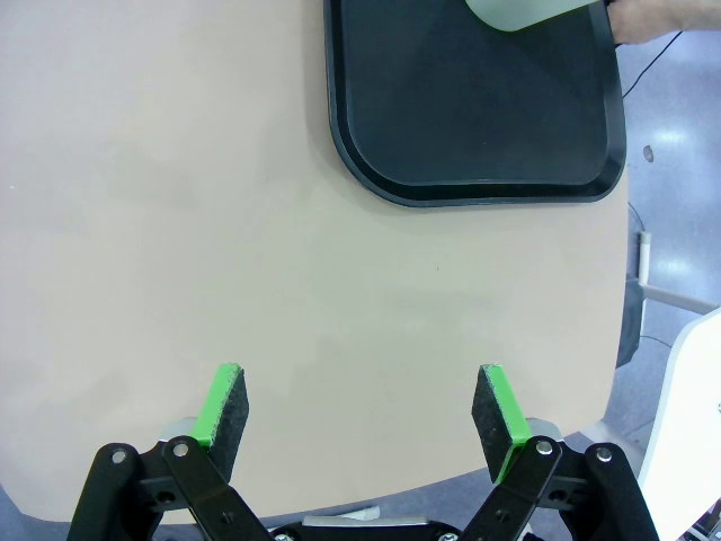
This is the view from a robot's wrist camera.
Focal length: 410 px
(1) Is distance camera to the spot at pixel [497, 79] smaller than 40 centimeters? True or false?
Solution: True.
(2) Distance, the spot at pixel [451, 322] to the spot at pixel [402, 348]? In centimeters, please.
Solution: 4.2 centimeters.
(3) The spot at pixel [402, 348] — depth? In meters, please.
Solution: 0.296 meters.
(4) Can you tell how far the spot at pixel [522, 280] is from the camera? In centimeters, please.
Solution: 31.3 centimeters.
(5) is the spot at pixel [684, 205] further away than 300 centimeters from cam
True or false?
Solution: False.
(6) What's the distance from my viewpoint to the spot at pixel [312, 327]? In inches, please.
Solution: 10.8 inches.
